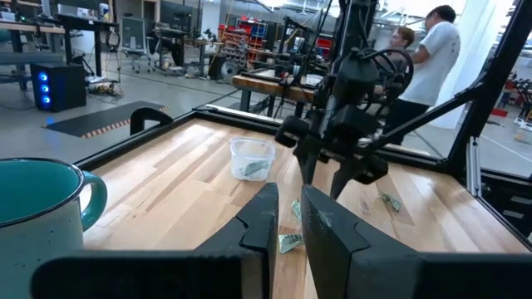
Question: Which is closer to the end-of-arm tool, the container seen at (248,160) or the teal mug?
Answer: The teal mug

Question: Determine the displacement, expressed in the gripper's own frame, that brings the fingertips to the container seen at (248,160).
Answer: Left 1.9 inches, down 4.9 inches, forward 13.9 inches

